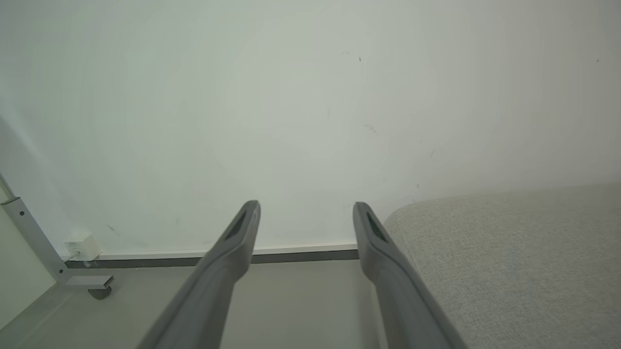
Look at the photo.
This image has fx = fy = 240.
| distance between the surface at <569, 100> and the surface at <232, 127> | 84.8 centimeters |
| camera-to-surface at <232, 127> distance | 63.2 centimeters |
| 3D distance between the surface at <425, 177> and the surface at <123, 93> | 84.7 centimeters |
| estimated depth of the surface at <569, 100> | 53.1 centimeters |
